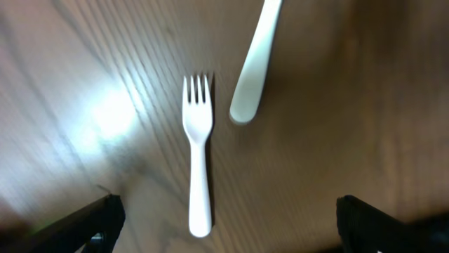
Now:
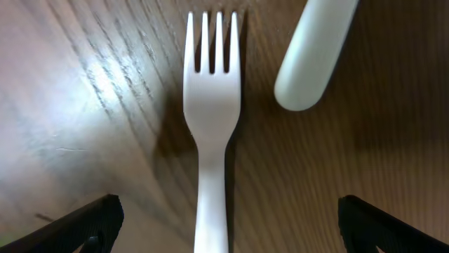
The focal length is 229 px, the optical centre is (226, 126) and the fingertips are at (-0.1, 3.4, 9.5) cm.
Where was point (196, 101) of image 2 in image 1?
[189, 118]
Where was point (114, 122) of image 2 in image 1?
[145, 129]
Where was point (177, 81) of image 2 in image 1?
[179, 108]
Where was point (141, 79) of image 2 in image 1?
[160, 105]
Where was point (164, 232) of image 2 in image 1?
[171, 199]
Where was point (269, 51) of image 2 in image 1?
[227, 94]
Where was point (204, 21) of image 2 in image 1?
[191, 79]
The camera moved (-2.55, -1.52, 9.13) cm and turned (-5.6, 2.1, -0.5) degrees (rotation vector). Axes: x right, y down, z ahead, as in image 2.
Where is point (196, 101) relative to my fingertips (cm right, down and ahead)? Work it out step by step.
Match in image 1: (189, 118)
Lens distortion: small
With the camera's turn undone = (189, 118) rotated by (5.6, -2.1, 0.5) degrees = (180, 95)
Disparity in x = 180 − 196 = -16 px
Pixels from centre = 180 − 226 = -46 px
Depth = (focal length × move right − pixels from centre × move ahead) ÷ disparity = (229 × (-2.55) − (-46) × 9.13) ÷ (-16) = (-583.95 − (-419.98)) ÷ (-16) = -163.97 ÷ (-16) = 10.2 cm
Right of the camera = (x − centre x) × depth ÷ focal length = (196 − 226) × 10.2 ÷ 229 = -1.3 cm
Down from the camera = (y − centre y) × depth ÷ focal length = (101 − 126) × 10.2 ÷ 229 = -1.1 cm
From the fingertips = (right, down, depth) − fingertips = (-1.3, -1.1, 10.2) − (-0.1, 3.4, 9.5) = (-1.2, -4.5, 0.7) cm
Would the fingertips close on that exact spot? no
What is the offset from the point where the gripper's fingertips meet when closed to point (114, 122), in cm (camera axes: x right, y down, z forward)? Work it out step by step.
Match in image 1: (145, 129)
Lens distortion: small, but the point shifts too little to triangulate reliably
Estimated depth ≈ 10.9 cm
Right of the camera = (x − centre x) × depth ÷ focal length = (114 − 226) × 10.9 ÷ 229 = -5.3 cm
Down from the camera = (y − centre y) × depth ÷ focal length = (122 − 126) × 10.9 ÷ 229 = -0.2 cm
From the fingertips = (right, down, depth) − fingertips = (-5.3, -0.2, 10.9) − (-0.1, 3.4, 9.5) = (-5.2, -3.6, 1.4) cm
Would the fingertips close on that exact spot? no
